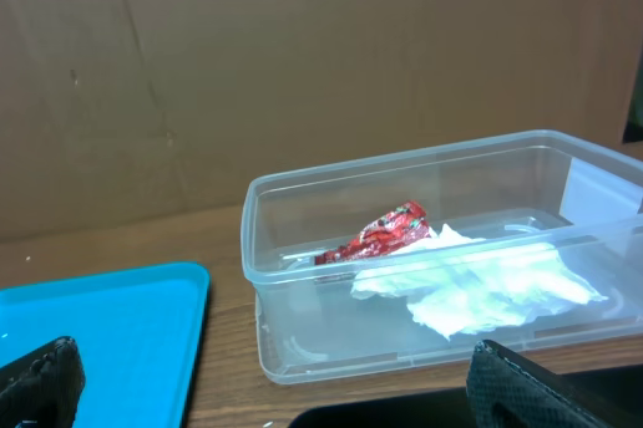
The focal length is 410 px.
**Question:** By how much, and which way, is the red wrapper @ (399, 228) off to the side of the gripper? Report lengths in millimetres. No need to be exact. Write numbers in words.
**Answer:** right: one hundred twenty-six millimetres

**Question:** What's the along-axis gap between the gripper tips and the red wrapper @ (399, 228)? Report lengths in millimetres. No need to be exact. Write numbers in words.
**Answer:** two hundred ninety-seven millimetres

